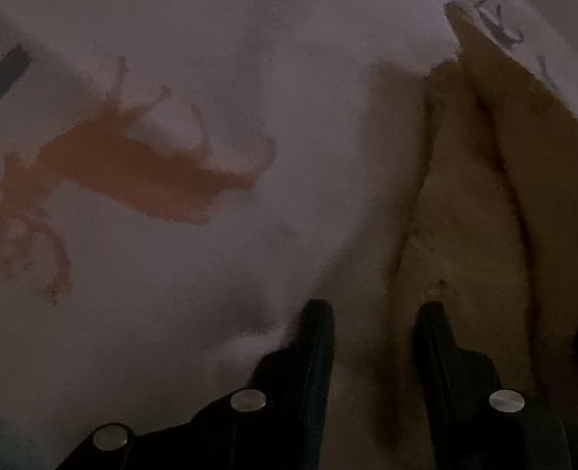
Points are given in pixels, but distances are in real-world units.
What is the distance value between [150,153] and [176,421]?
0.066 meters

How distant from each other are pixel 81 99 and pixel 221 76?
0.048m

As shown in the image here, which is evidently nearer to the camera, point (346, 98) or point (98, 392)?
point (98, 392)

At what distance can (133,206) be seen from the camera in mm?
107

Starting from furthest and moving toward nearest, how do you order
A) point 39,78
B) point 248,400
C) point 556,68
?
1. point 556,68
2. point 39,78
3. point 248,400

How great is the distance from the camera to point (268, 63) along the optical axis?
155 mm

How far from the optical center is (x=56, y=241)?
9.4 cm

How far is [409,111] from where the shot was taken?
19.0 cm

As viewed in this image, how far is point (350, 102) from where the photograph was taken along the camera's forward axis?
0.559 ft

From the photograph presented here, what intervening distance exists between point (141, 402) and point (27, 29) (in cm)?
10.3

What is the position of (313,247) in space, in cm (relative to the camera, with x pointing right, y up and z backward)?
(0.7, -0.3, -13.0)

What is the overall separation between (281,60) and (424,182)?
0.070 meters

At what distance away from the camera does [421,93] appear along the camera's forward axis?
0.664ft

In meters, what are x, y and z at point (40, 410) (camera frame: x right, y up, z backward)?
(-0.050, -0.035, -0.077)

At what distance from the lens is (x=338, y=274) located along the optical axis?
5.11 inches

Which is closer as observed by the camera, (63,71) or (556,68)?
(63,71)

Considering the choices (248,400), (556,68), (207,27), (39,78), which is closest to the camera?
(248,400)

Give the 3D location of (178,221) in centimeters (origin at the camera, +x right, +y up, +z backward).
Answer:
(-2.7, 0.3, -11.2)

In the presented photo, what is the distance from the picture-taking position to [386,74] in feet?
0.639

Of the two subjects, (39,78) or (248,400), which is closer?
(248,400)

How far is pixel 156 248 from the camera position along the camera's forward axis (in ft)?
0.349

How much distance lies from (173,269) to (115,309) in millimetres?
18

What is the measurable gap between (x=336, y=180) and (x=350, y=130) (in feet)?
0.087
